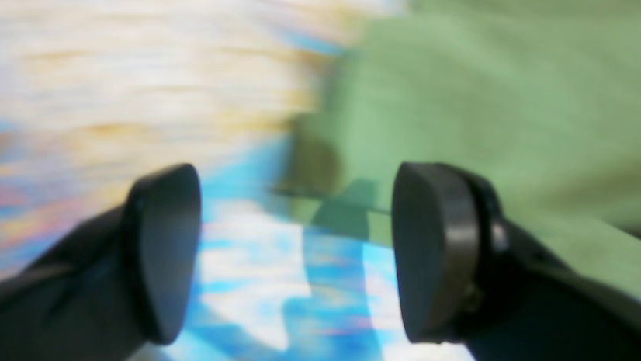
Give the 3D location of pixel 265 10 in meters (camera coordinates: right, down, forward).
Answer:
(-0.021, -0.063, 0.163)

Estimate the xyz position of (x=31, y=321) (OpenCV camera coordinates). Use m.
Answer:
(-0.044, 0.021, 0.061)

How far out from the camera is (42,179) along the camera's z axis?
14.9cm

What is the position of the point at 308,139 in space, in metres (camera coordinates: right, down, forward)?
(-0.005, -0.015, 0.161)

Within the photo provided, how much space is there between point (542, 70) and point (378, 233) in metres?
0.09

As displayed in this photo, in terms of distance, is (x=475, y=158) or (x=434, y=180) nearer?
(x=434, y=180)

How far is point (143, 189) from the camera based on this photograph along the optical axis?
0.278ft

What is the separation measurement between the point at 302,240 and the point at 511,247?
0.09m

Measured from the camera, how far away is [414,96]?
164 millimetres

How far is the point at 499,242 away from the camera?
3.08 inches

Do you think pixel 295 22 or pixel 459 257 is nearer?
pixel 459 257

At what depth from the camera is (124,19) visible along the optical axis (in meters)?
0.16

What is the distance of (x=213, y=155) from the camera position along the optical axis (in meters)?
0.16

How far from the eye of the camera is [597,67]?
6.83 inches

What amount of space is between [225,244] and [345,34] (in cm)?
9.2

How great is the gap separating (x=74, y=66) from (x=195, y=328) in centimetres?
10.5

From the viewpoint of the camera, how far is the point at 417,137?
0.16 metres

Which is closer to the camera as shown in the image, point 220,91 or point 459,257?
point 459,257

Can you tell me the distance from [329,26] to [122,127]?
86mm

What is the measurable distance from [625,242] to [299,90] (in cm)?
13.9

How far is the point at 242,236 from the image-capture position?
0.15 meters
